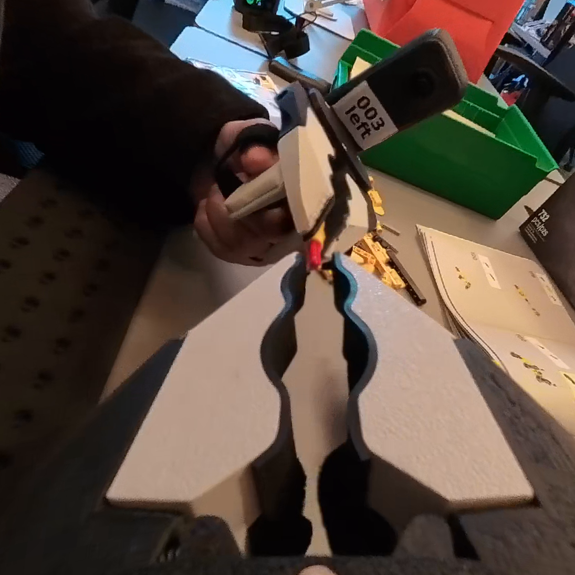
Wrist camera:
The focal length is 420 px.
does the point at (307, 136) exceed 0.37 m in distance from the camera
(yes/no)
no
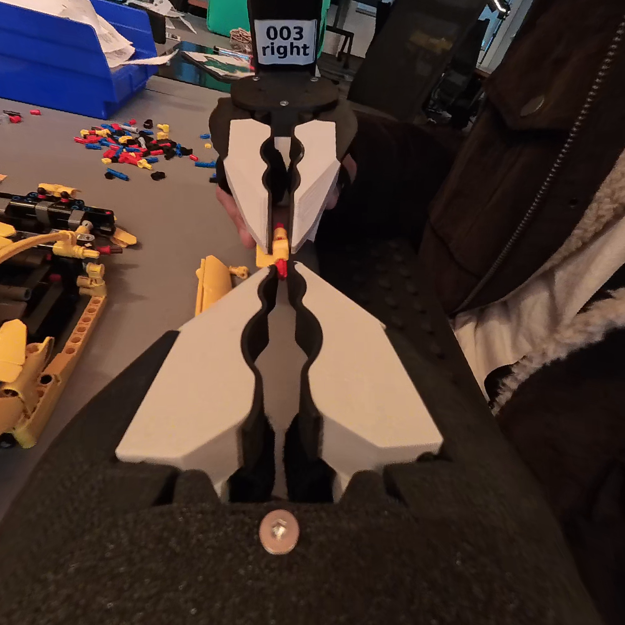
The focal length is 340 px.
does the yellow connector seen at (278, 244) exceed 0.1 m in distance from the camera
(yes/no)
yes
